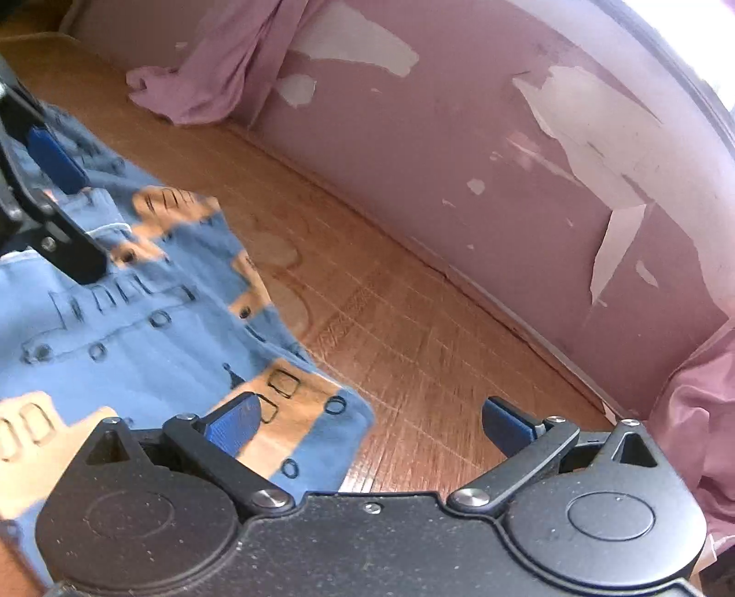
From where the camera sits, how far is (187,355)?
0.496 feet

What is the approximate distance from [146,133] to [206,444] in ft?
1.30

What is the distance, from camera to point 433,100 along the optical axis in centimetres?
44.7

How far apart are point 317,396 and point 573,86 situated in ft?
1.87

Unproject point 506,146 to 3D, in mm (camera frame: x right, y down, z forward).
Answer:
(200, -262, 448)

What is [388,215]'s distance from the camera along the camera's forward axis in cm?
53.3

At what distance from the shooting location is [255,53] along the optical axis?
41.1cm

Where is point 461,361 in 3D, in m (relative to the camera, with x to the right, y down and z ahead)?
(0.085, 0.042, 0.325)

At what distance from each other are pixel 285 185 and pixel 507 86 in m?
0.37

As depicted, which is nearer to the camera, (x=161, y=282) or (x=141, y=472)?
(x=141, y=472)

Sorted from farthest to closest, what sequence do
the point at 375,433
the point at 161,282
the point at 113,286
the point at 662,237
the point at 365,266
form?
1. the point at 662,237
2. the point at 365,266
3. the point at 375,433
4. the point at 161,282
5. the point at 113,286

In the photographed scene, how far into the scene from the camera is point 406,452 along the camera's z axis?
19.9 cm

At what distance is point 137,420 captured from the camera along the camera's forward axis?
0.363 feet

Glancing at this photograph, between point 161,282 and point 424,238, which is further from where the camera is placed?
point 424,238

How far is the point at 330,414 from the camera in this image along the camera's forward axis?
0.16m

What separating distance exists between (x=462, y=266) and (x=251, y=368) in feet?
1.43

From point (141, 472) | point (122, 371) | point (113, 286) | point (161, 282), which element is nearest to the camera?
point (141, 472)

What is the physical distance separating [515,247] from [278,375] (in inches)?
17.99

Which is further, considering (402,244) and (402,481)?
(402,244)

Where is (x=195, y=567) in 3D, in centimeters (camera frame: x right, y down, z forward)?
(-2.7, 3.7, 3.6)

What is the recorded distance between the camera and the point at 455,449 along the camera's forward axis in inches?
8.93

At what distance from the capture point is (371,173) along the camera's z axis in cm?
51.3

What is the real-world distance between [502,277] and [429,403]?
1.145 feet
